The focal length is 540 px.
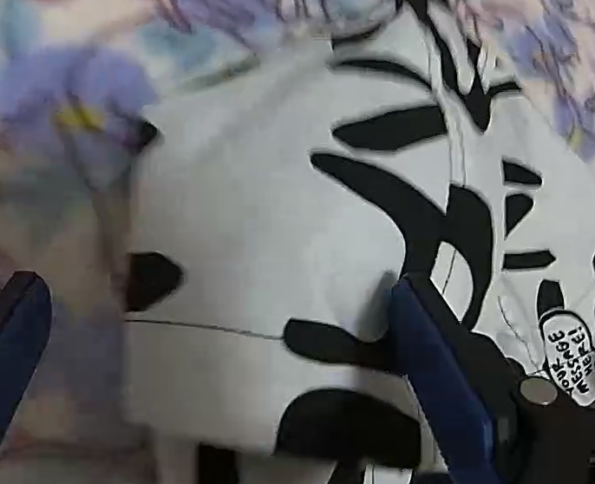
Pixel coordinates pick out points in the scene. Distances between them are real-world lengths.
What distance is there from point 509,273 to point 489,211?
0.085 metres

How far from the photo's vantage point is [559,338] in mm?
229

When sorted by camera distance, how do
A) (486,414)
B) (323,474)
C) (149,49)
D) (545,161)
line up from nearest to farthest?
(486,414), (323,474), (149,49), (545,161)

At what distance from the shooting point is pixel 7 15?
149mm

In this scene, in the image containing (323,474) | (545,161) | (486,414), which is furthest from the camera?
(545,161)

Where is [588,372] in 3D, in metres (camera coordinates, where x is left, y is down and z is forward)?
(-0.144, 0.070, 0.232)

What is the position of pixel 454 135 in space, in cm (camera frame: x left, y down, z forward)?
(-4.9, -3.1, 15.8)

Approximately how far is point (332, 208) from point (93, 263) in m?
0.077

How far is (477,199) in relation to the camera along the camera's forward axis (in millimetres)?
156

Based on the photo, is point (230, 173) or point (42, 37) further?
point (42, 37)

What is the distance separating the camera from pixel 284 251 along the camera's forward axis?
12.5cm

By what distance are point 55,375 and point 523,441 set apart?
13.0cm

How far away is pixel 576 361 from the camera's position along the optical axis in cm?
23.0

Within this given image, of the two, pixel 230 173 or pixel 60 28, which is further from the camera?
pixel 60 28

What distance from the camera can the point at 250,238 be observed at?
0.125 meters

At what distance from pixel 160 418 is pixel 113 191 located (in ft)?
0.259

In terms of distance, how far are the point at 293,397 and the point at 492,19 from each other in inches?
10.20

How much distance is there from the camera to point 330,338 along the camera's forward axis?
119 mm

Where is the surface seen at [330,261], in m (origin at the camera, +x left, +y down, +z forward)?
(-0.008, 0.005, 0.125)

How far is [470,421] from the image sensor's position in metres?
0.082

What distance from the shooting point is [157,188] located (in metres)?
0.134

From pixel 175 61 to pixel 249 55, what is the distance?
0.031 m

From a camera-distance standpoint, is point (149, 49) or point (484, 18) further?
point (484, 18)
